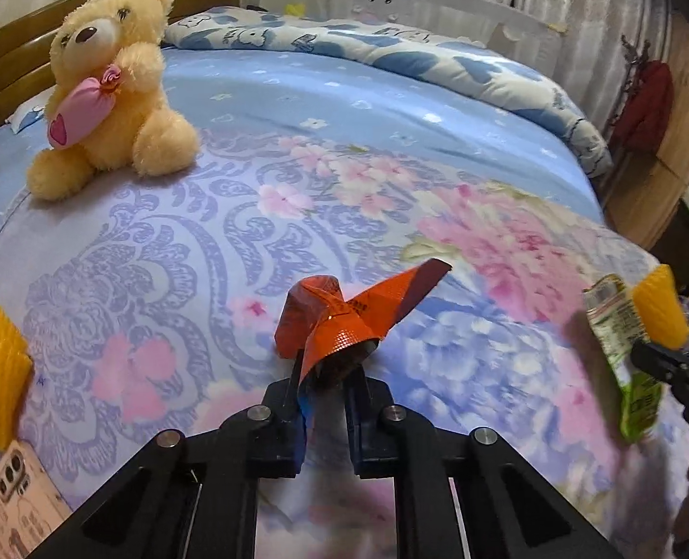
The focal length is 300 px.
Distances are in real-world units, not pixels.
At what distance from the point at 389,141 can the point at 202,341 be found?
0.372 meters

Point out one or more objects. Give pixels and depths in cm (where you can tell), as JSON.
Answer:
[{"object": "teddy bear", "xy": [106, 89], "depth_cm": 13.4}, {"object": "phone box", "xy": [15, 505]}, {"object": "crumpled orange snack wrapper", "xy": [343, 311], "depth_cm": 8.3}, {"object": "folded quilt", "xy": [387, 53], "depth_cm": 74.4}]

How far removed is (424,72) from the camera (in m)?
0.715

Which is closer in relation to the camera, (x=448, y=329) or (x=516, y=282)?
(x=448, y=329)

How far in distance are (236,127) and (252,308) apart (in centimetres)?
34.6

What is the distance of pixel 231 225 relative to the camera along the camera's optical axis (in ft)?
0.601

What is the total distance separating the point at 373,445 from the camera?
0.228ft

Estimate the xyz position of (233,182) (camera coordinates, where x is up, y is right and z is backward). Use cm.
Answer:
(7.6, -8.5, -21.2)

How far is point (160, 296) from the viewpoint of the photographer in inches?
5.66

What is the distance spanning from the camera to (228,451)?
6.1cm

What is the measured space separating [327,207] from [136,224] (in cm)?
14.1

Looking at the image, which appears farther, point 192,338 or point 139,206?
point 139,206

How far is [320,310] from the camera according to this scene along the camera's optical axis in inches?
3.51

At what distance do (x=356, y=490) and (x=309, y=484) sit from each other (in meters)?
0.020

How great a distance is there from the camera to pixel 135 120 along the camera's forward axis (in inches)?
7.01

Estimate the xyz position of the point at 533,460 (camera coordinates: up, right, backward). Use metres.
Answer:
(-0.092, 0.099, -0.110)

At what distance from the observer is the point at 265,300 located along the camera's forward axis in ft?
0.499
